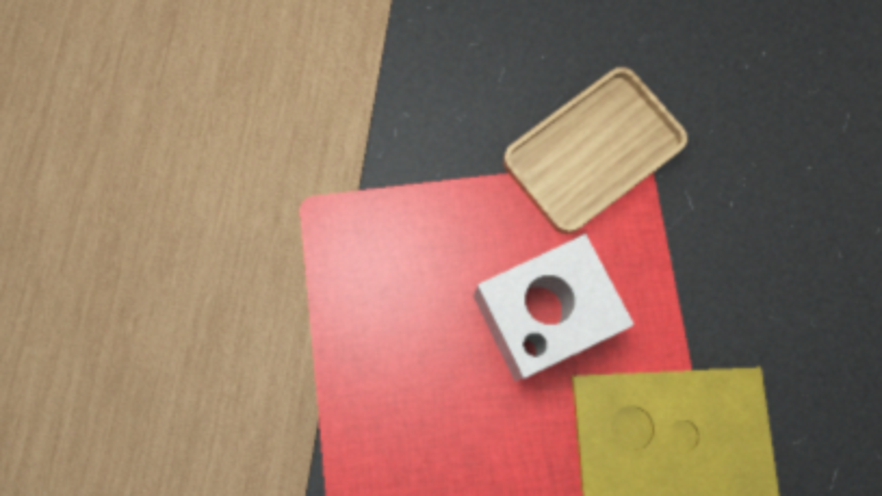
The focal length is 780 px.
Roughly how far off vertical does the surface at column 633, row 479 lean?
90 deg
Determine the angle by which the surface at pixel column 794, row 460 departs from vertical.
90 deg
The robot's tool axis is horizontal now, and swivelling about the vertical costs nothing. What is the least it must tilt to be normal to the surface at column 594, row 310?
90 deg
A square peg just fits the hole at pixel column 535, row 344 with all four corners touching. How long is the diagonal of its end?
2.1 cm
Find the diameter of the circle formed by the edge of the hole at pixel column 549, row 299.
4.3 cm
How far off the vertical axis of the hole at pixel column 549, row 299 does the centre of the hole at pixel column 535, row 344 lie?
3.9 cm
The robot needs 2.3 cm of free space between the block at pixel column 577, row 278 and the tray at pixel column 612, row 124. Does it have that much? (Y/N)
N
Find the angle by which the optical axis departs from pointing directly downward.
12 deg
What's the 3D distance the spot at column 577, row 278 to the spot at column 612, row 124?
17.8 cm
